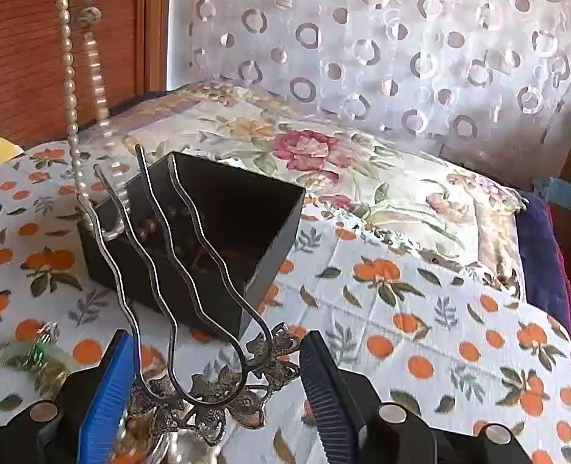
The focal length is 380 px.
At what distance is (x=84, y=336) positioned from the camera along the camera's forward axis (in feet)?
0.72

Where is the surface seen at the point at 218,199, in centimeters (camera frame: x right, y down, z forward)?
(-5.8, -2.8, 32.4)

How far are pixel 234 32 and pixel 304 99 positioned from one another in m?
0.58

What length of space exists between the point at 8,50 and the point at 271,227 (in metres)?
0.91

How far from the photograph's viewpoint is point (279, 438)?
192mm

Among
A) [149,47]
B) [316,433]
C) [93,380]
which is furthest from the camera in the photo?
[149,47]

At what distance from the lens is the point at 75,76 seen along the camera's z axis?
95.3 centimetres

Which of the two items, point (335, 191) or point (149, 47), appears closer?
point (335, 191)

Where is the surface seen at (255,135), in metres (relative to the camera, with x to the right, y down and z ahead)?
(-0.092, -0.312, 1.189)

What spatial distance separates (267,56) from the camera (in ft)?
6.63

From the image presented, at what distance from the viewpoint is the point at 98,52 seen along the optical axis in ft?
3.35

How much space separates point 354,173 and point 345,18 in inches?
46.96

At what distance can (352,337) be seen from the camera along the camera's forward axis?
262 mm

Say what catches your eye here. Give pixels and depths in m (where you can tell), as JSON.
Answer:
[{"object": "orange-print cloth", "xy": [402, 384], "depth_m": 0.235}, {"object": "metal hair fork", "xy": [207, 422]}, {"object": "dark bead bracelet", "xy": [146, 225]}, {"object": "black box", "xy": [255, 232], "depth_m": 0.321}, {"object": "necklace", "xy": [69, 17]}, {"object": "green jade bangle", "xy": [6, 377]}]

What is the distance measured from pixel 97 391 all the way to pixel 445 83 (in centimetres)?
211.4

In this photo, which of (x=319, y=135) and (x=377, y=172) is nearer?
(x=377, y=172)

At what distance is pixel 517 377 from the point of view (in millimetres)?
251

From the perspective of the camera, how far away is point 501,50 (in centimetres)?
156.0
